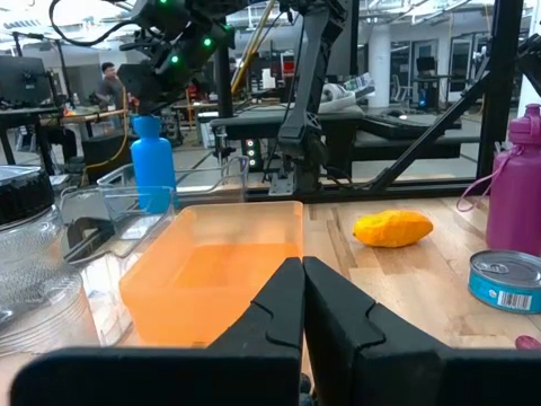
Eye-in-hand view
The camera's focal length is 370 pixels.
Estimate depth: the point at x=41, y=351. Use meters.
0.208

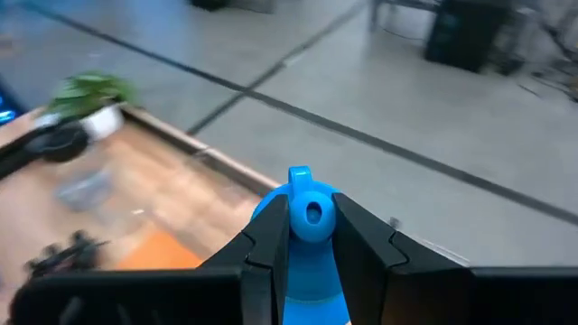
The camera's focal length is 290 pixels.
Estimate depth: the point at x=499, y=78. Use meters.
2.286

